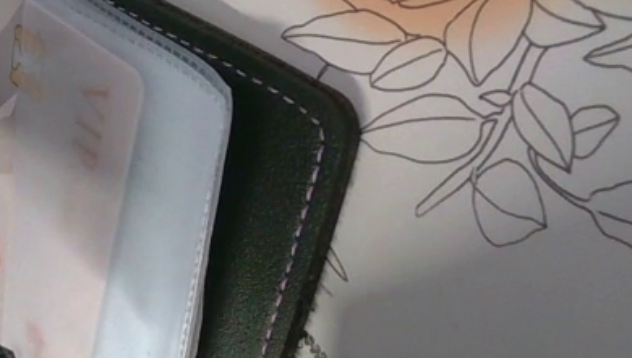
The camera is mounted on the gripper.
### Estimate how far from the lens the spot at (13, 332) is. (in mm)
Around 145mm.

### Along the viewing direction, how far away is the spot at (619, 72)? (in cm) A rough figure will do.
Looks like 7cm.

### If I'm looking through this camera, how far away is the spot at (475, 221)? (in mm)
It's 79mm away.

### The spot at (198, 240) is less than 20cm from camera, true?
yep

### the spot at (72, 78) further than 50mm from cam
yep

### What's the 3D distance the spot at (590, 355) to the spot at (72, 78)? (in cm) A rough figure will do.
They're about 9cm apart.

